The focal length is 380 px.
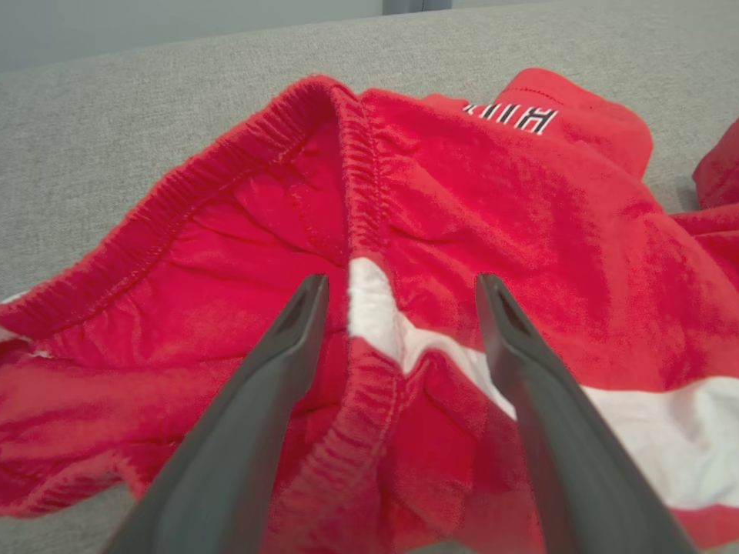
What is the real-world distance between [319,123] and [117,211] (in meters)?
0.102

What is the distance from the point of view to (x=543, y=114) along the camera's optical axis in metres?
0.129

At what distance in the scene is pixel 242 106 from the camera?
195mm

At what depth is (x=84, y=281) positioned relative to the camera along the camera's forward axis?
124 mm

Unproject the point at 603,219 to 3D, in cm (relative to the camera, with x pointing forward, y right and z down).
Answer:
(11.5, 7.5, -1.8)

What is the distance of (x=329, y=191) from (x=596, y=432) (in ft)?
0.336

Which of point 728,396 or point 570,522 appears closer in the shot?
point 570,522

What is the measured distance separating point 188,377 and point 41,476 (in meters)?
0.049

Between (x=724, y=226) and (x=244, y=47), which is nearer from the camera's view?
(x=724, y=226)

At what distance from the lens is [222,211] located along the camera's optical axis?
135 millimetres

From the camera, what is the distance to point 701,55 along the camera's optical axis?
0.791ft

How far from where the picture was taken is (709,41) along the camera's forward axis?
25.3 centimetres

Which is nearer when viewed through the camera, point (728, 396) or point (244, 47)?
point (728, 396)

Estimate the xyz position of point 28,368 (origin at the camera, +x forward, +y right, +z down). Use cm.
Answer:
(12.3, -11.0, 2.9)

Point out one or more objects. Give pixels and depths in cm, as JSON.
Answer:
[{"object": "elastic waistband", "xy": [363, 177], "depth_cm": 10.9}]

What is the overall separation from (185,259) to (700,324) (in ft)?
0.568

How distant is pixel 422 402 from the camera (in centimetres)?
10.3

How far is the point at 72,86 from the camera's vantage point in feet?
0.673
